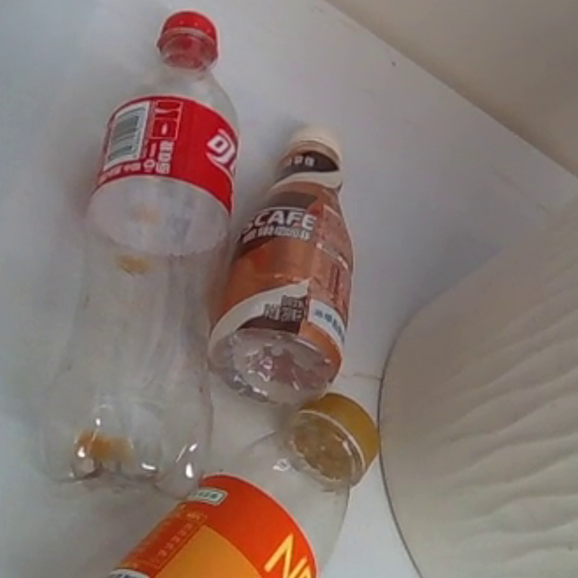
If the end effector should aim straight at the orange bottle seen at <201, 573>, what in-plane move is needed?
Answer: Just 0.038m to the left and 0.121m down.
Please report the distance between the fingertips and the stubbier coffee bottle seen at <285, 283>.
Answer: Roughly 0.202m.
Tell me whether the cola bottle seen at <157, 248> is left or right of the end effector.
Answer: I'm going with left.
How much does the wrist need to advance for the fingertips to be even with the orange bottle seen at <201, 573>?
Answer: 0.080m in the pointing direction.
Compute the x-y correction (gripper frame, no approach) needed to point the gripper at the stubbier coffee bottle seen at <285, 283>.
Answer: It's 0.016m to the left and 0.077m down.
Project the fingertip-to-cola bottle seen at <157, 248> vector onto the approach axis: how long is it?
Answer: Roughly 0.178m ahead of the tips.
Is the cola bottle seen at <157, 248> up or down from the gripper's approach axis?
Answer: Shift down.
